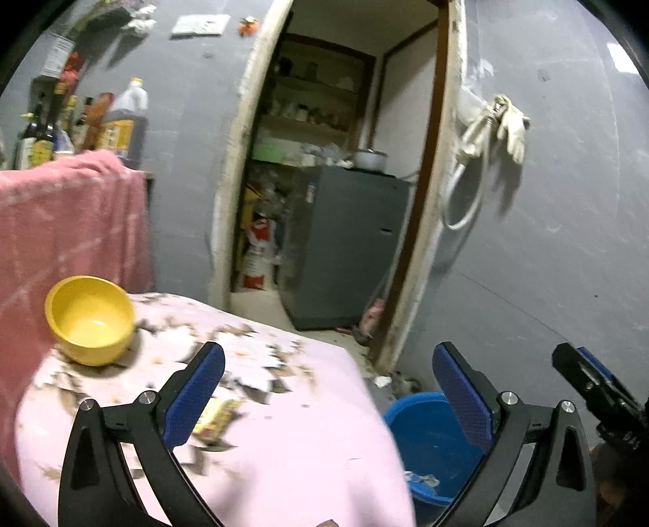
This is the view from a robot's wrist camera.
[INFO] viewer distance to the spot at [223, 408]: 8.8in
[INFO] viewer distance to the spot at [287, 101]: 63.6in
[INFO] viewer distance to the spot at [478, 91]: 25.0in
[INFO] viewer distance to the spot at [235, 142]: 23.3in
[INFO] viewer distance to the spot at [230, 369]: 11.6in
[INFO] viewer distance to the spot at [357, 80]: 64.8in
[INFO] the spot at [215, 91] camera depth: 20.0in
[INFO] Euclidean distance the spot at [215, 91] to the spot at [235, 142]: 7.0in
